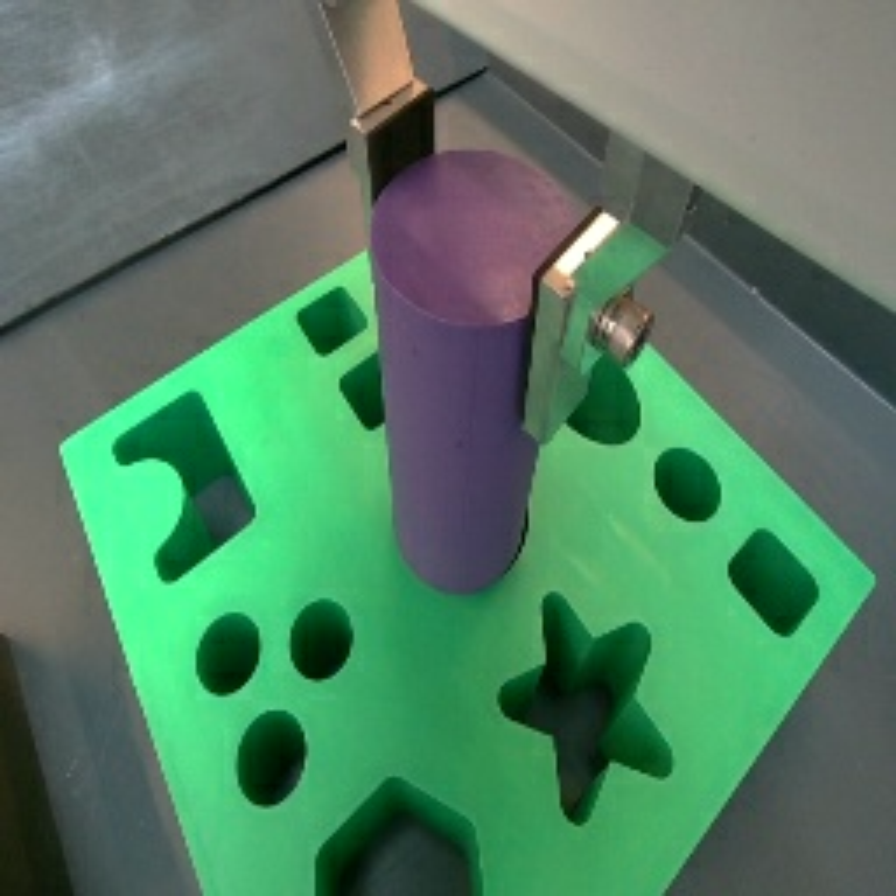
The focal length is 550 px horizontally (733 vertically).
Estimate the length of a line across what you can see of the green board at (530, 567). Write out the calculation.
Physical size ≈ 24.5 cm
Edges: (142, 694), (781, 486)
Size in pixels = √((781 − 142)² + (694 − 486)²) = 672 px
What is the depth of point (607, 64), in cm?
7.3
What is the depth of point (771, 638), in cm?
19.1
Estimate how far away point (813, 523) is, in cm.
21.2
